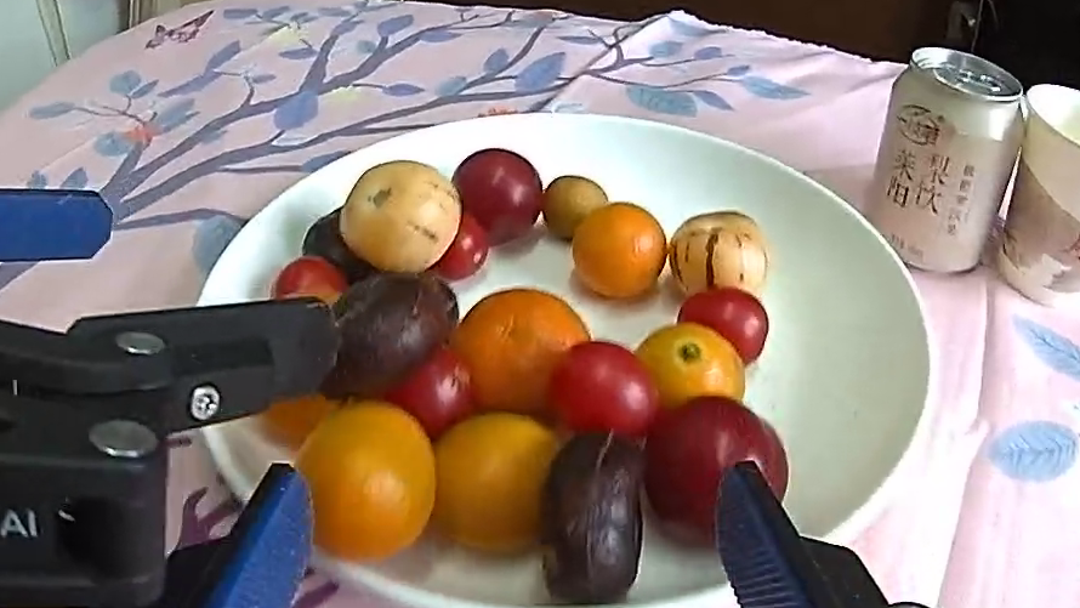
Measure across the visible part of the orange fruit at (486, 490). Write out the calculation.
Real size ≈ 3.7 cm
Edge pixels: (473, 549), (504, 413)
Size in pixels = √((504 − 473)² + (549 − 413)²) = 139 px
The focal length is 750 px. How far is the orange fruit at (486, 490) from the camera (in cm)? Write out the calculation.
Depth = focal length × real size / size in pixels = 750 × 3.7 / 139 = 20.0 cm
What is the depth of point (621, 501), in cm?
16.3
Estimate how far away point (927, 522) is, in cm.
20.3
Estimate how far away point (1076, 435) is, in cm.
21.8
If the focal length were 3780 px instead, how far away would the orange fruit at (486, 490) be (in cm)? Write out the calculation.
Depth = focal length × real size / size in pixels = 3780 × 3.7 / 139 = 100.6 cm
